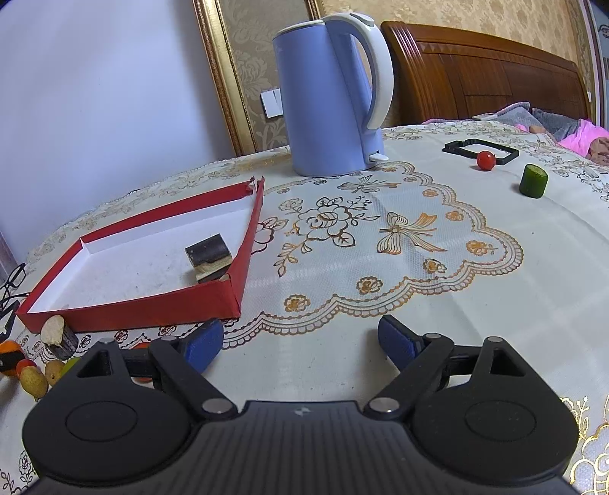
the point at (271, 18) range from camera:
0.67 m
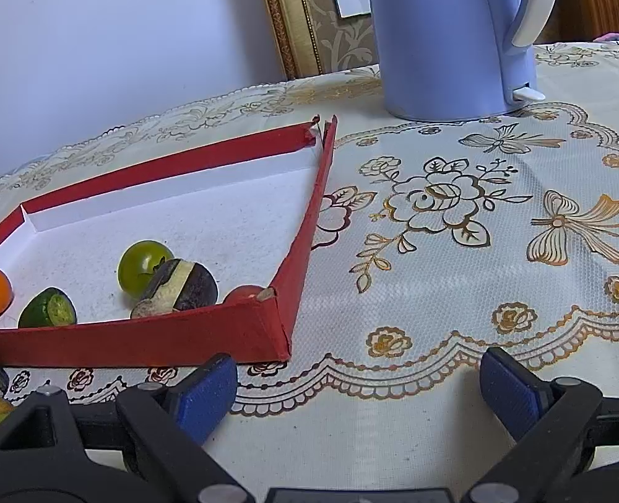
the point at (201, 392) range from camera:
0.11 m
